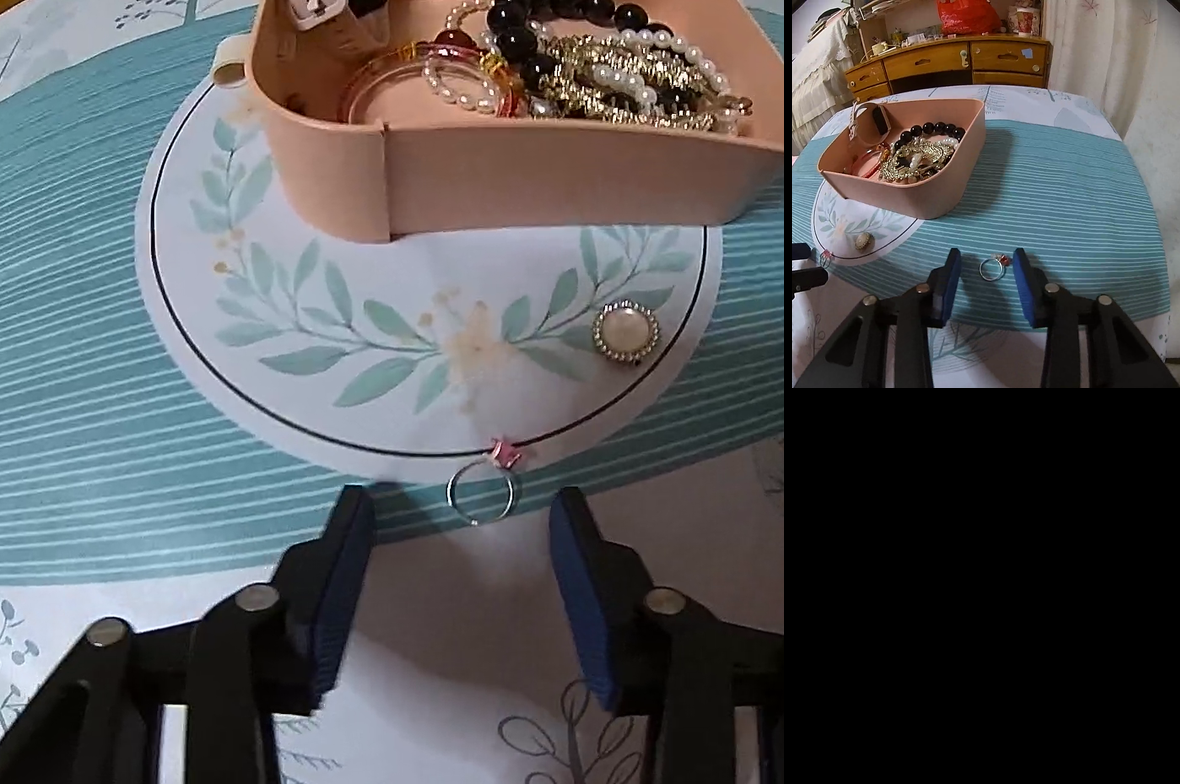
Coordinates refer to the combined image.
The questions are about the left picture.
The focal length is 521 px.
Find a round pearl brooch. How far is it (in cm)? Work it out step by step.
Position in the image: (626, 332)
Opposite edges: (594, 317), (655, 347)
Size in pixels = sqrt((655 - 594)^2 + (347 - 317)^2) = 68 px
True size: about 2.0 cm
Distance from the camera = focal length * true size / size in pixels = 521 * 2.0 / 68 = 15.3 cm
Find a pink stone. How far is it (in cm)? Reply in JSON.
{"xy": [480, 490], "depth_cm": 13.1}
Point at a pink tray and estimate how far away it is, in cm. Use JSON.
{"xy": [542, 196], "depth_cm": 13.9}
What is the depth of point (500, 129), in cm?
10.9
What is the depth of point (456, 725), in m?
0.11
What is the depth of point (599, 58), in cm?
16.6
